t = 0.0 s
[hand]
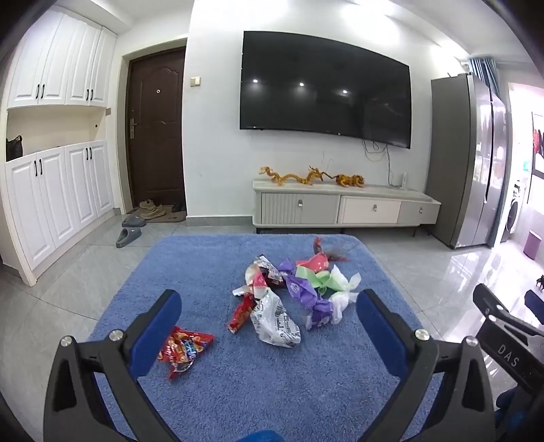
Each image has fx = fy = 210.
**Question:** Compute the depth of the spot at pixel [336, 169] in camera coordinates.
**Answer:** 1659 mm

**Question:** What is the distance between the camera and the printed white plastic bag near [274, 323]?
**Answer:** 271 mm

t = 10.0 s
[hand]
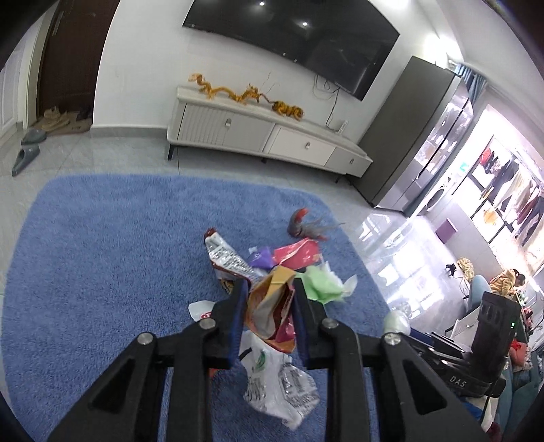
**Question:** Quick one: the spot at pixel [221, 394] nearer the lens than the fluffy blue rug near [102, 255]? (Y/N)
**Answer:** Y

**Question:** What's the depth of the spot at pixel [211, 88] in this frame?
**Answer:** 1018 mm

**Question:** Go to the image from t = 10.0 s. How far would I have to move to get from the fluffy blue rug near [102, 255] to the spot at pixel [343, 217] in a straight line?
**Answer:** 1520 mm

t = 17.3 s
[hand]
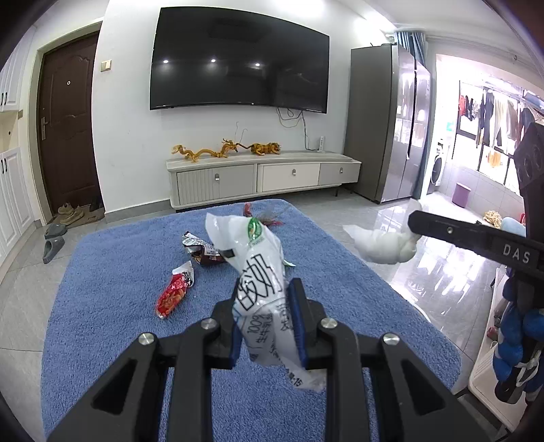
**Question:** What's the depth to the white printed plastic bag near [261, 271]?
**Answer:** 91 mm

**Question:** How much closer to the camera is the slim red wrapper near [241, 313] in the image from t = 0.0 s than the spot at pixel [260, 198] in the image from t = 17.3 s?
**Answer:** 1466 mm

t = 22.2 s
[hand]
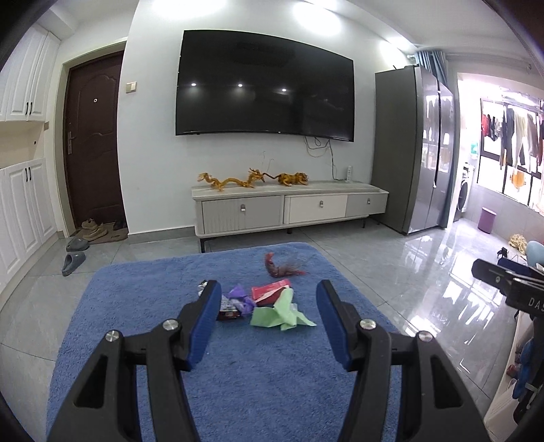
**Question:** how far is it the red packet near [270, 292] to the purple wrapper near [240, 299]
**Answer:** 52 mm

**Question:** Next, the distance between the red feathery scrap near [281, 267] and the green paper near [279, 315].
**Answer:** 139 mm

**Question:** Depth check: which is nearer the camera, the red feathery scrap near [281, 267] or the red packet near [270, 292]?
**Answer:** the red packet

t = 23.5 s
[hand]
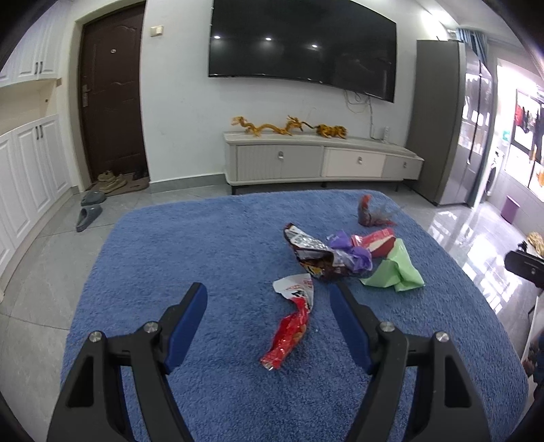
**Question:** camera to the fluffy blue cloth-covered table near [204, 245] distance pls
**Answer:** 271 mm

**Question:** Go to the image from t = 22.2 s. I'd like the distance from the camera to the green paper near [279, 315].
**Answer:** 291 mm

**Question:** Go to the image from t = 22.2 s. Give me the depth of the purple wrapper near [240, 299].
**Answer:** 324 mm

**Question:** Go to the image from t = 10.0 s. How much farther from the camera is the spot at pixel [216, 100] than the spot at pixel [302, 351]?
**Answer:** 936 mm

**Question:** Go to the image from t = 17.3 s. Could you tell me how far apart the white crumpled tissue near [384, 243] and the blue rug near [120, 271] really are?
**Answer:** 404 mm

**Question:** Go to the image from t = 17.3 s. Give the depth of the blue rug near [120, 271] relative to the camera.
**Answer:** 305 mm

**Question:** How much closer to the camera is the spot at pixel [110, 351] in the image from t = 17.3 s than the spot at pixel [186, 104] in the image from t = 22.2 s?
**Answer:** 1003 mm

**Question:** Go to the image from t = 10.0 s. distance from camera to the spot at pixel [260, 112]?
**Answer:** 1150 mm

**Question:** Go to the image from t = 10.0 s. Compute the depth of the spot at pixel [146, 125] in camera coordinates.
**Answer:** 1127 mm

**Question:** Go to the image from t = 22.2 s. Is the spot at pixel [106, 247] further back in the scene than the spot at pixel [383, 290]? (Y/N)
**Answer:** Y

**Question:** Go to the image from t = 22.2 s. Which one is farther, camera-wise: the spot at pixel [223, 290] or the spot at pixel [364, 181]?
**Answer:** the spot at pixel [364, 181]

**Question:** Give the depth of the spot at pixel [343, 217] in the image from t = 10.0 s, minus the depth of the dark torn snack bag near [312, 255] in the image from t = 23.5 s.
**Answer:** 1277 mm

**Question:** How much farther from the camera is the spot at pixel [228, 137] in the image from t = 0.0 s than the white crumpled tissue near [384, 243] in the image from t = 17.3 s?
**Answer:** 1356 mm

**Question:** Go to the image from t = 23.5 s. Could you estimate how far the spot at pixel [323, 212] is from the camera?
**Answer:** 350 mm

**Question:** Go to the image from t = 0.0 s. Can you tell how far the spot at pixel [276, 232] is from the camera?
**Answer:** 1615 mm

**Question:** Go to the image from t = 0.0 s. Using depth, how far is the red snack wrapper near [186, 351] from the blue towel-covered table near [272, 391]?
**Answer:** 125 mm

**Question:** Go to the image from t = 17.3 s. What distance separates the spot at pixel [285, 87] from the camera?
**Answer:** 1456 mm

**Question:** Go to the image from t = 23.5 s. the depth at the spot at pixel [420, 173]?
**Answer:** 1634 mm

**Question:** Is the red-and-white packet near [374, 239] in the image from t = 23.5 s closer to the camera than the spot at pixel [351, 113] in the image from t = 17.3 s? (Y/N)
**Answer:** Y

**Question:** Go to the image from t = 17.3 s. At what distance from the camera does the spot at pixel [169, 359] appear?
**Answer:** 63 mm

